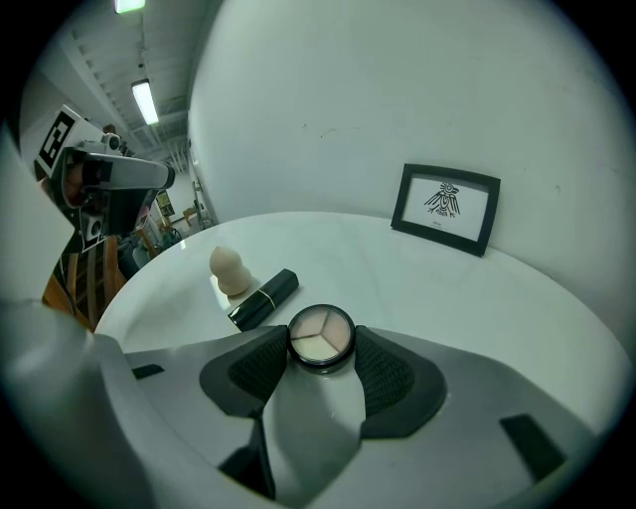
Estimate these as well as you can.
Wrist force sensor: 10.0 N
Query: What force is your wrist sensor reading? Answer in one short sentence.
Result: My wrist force sensor reads 10.0 N.
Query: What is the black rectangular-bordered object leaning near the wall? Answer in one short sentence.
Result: It is a framed picture of a bird-like design.
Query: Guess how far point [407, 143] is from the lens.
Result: 7.7 inches.
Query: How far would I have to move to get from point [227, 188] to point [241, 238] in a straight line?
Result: 43.5 inches.
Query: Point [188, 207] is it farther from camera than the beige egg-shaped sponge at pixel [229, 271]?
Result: Yep.
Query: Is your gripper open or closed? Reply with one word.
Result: Closed
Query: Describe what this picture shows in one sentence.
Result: A gripper holds a round makeup compact above a white table with a beige sponge, a black tube and a black-framed picture on it, next to a white wall.
